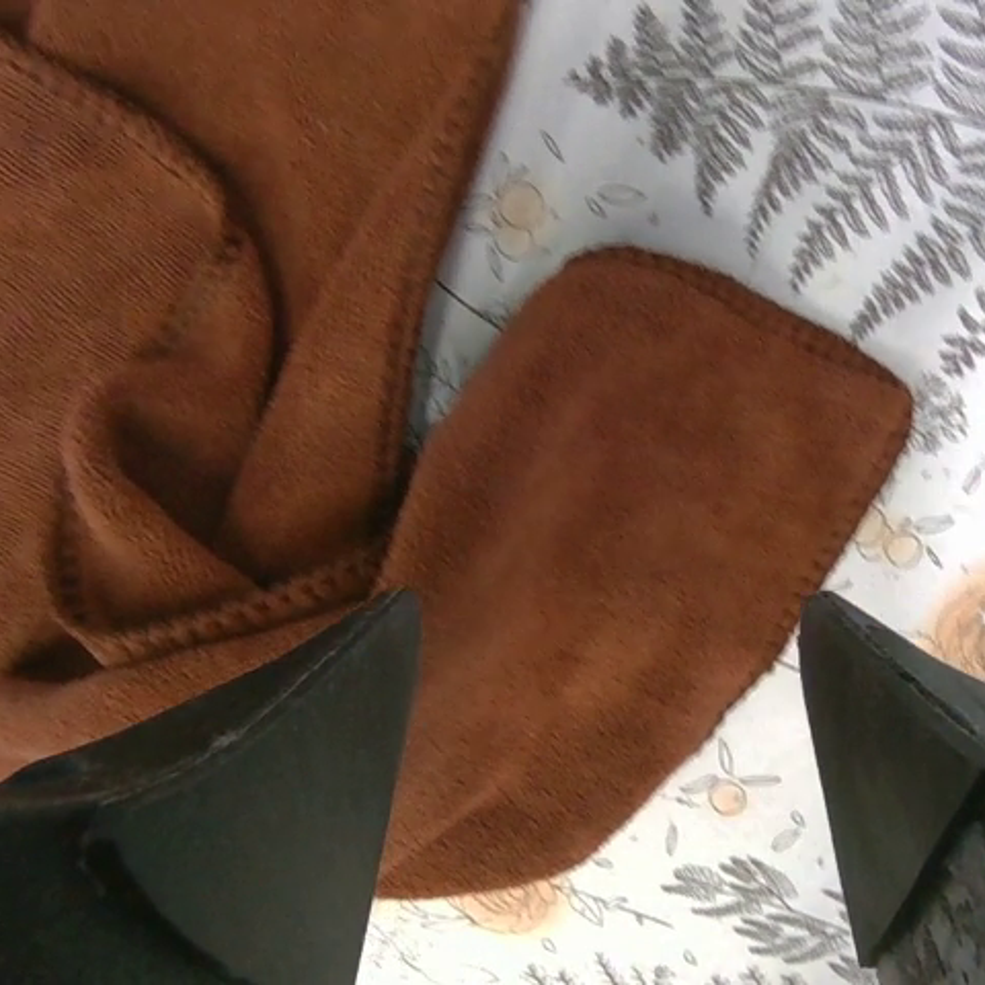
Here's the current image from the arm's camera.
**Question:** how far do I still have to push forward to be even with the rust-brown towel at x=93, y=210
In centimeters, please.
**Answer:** About 8.8 centimeters, forward only.

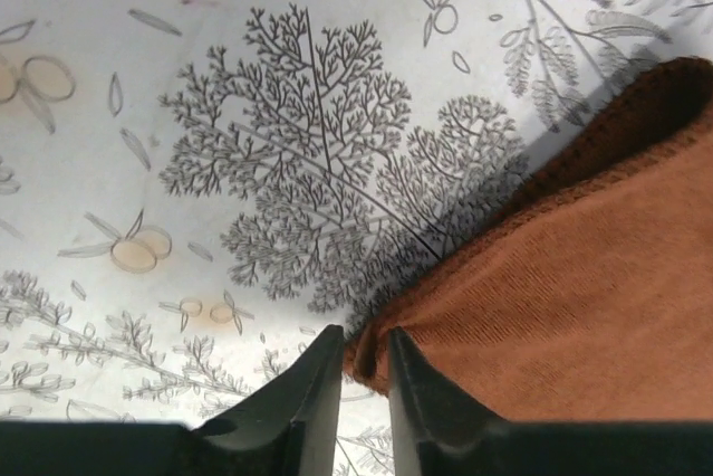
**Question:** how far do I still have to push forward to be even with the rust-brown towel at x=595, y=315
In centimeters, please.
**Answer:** About 2.5 centimeters, forward only.

